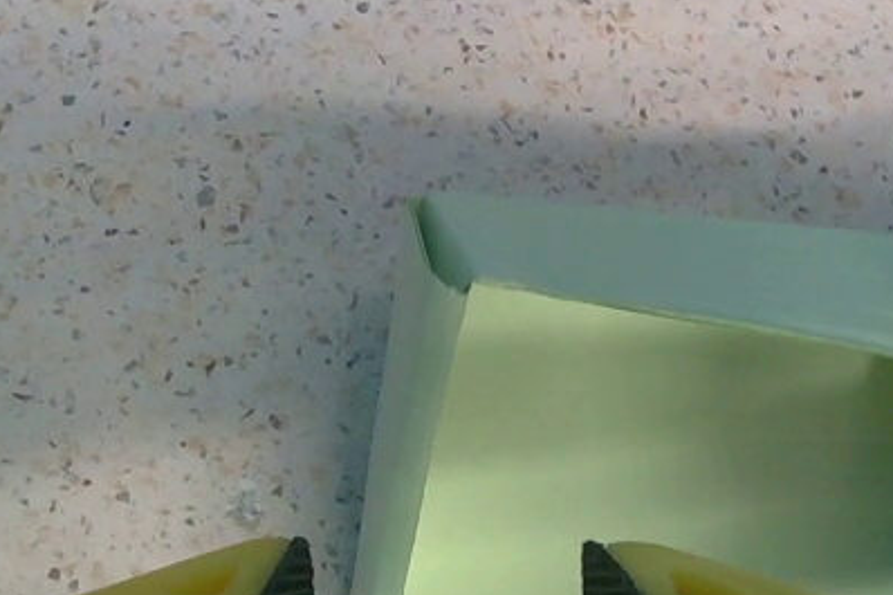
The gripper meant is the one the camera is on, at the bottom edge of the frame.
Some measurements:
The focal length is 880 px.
Seen from the wrist camera, the paper box seen at [665, 425] is offset from the fingertips by 4.7 centimetres to the right.
Depth-wise, along the approach, the paper box seen at [665, 425] lies in front of the fingers by 8.8 centimetres.
